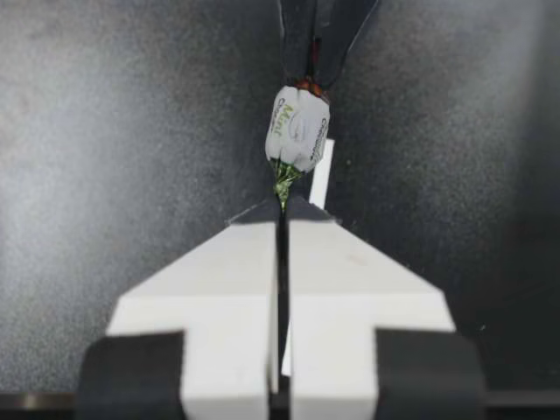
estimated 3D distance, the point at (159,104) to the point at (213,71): 0.041 meters.
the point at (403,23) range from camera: 0.368 meters.
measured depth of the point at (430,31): 0.368 meters.
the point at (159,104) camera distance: 0.353 meters.
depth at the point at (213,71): 0.357 meters.
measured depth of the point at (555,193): 0.358 meters.
